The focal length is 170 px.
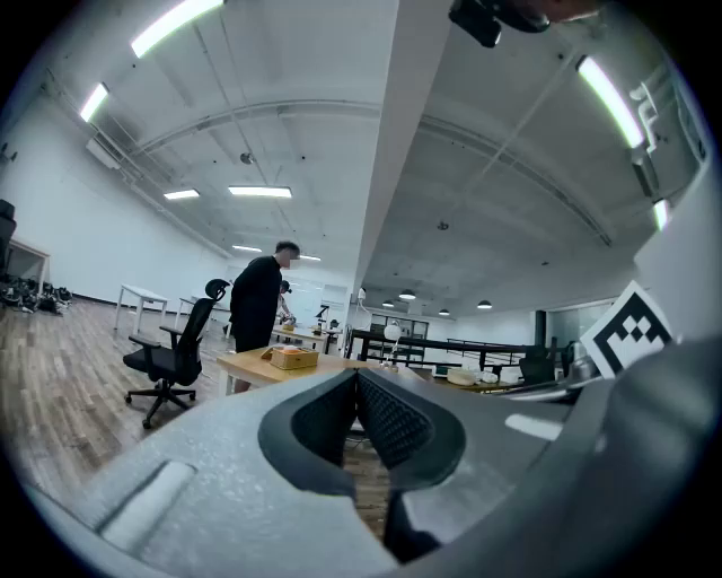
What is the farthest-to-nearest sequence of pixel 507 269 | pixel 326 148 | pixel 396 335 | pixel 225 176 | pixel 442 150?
pixel 507 269 > pixel 225 176 > pixel 326 148 > pixel 442 150 > pixel 396 335

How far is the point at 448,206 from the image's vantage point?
3023 mm

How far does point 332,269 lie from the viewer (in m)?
6.416

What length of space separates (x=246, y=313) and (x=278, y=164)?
3.081 metres

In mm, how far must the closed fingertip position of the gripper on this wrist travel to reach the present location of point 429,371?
1596

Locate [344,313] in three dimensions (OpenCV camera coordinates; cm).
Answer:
(-44.0, 101.9, 617.7)

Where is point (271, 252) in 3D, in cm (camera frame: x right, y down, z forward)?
(-317.5, -123.9, 590.8)

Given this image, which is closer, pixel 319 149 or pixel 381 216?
pixel 381 216

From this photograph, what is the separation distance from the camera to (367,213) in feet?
5.436

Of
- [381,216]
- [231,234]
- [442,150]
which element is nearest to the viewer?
[381,216]

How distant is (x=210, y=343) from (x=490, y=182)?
629.3cm

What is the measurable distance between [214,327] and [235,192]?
4.183m

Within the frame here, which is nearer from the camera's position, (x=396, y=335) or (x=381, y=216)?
(x=396, y=335)

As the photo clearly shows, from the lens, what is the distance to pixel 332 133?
212.2cm

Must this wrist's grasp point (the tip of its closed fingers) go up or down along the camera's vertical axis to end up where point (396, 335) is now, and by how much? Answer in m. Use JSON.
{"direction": "down", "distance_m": 0.334}

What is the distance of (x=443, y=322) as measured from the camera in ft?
21.859

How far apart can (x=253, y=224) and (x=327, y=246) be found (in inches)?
106.45

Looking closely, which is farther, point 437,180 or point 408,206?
point 408,206

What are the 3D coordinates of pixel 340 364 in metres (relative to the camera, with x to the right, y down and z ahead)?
(-0.124, 0.591, 1.209)

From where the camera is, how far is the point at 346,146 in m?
2.337

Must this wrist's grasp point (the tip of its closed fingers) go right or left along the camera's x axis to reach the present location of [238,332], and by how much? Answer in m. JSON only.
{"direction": "left", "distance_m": 0.969}

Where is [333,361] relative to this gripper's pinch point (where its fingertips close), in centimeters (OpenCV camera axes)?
(-18.6, 53.3, 112.6)

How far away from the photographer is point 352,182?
3.134 m

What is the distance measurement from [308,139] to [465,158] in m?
2.512

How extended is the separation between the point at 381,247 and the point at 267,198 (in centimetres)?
343.2

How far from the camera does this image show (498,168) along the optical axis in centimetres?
192.7

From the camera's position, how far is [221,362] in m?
0.678
